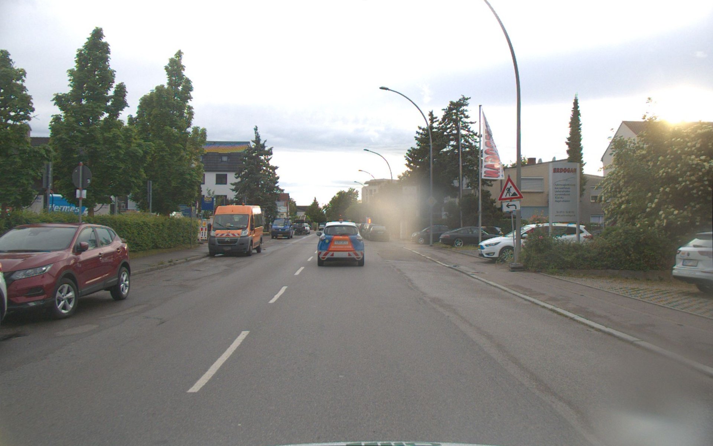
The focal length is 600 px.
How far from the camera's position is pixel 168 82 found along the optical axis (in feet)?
109

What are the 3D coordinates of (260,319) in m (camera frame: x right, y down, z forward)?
(-1.66, 1.54, 9.70)

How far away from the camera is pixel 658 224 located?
19.0 meters

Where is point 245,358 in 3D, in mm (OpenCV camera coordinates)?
(-1329, 1503, 6821)

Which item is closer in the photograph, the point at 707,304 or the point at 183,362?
the point at 183,362

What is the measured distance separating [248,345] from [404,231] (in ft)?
156

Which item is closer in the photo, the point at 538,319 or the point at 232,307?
the point at 538,319

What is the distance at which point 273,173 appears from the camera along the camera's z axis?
74.0 meters

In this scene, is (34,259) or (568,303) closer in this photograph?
(34,259)

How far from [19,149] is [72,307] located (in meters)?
8.82

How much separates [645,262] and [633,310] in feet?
29.5

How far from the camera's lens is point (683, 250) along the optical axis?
1379 centimetres

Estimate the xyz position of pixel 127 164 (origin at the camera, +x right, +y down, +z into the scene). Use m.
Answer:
(-9.20, -2.04, 23.51)

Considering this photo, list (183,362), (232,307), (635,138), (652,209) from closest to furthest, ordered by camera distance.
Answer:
(183,362) → (232,307) → (652,209) → (635,138)

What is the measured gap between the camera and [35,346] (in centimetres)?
789

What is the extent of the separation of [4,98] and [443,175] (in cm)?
3941

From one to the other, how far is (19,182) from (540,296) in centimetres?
1432

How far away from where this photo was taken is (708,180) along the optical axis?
1840cm

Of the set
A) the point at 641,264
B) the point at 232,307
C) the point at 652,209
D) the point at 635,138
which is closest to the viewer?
the point at 232,307

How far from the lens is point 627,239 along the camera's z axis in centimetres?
1880

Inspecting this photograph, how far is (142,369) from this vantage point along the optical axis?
21.2 ft

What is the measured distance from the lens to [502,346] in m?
7.68

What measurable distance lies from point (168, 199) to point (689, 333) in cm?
2924
